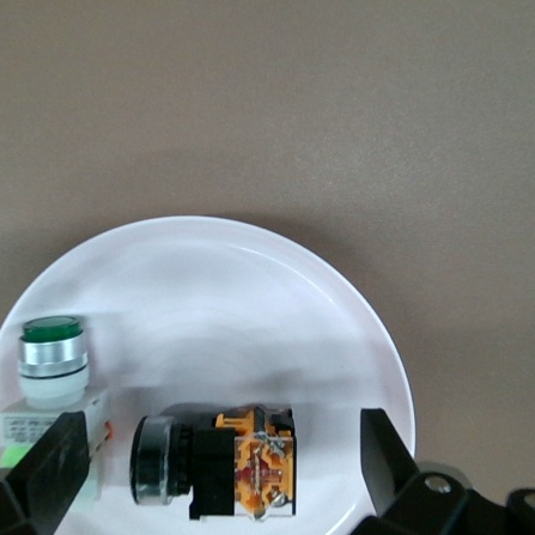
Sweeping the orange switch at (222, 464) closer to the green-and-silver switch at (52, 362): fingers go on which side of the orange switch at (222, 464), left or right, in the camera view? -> Right.
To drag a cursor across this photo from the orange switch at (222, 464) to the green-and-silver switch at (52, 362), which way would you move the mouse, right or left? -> Left.
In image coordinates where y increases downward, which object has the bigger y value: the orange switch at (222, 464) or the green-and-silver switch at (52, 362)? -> The orange switch.
